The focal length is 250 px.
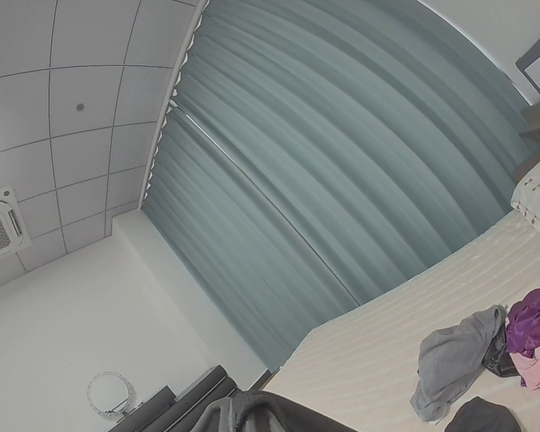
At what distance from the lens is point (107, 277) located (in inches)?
106.14

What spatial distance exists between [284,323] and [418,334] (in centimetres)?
177.8

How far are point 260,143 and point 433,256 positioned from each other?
1.459 m

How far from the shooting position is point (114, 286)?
267.0 cm

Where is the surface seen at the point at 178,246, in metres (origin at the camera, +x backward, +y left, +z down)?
(-3.026, 1.180, 0.370)

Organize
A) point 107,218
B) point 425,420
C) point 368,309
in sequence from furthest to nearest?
point 107,218, point 368,309, point 425,420

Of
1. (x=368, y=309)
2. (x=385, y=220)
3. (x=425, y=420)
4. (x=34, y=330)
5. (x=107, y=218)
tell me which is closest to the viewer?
(x=425, y=420)

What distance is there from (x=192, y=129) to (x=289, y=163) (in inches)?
42.04

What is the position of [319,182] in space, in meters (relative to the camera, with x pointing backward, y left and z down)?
(-1.785, -0.353, -0.237)

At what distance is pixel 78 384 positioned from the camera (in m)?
1.732

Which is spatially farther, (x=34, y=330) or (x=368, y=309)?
(x=34, y=330)

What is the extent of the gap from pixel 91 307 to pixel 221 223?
1.934 meters

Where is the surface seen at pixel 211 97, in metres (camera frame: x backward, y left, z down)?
(-2.080, 0.470, -1.050)

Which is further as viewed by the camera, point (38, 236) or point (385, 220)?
point (38, 236)

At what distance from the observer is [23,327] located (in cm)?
174.9

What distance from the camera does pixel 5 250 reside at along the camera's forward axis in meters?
1.702

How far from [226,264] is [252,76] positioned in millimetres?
1797

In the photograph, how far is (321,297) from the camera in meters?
2.020

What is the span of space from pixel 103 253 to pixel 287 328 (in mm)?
2624

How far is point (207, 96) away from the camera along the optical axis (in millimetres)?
2111

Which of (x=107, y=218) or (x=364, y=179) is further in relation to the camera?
(x=107, y=218)

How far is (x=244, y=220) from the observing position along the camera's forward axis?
89.52 inches

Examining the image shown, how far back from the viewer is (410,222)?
4.939 ft
